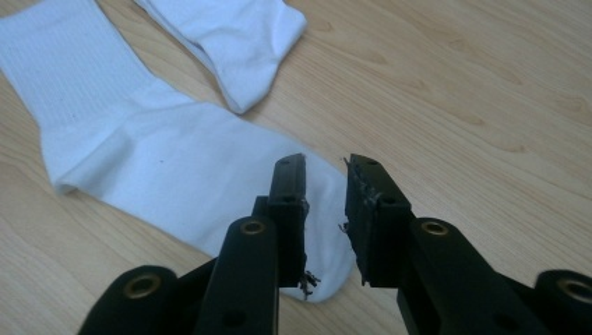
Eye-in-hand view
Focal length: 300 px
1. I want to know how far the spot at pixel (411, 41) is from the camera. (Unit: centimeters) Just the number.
24
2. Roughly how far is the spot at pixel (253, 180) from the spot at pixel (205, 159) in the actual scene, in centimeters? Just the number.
3
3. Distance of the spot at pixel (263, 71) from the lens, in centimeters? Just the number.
20
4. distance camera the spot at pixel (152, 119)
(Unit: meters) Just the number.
0.19
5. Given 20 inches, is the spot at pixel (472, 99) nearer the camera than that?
yep
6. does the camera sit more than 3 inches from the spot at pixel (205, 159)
yep
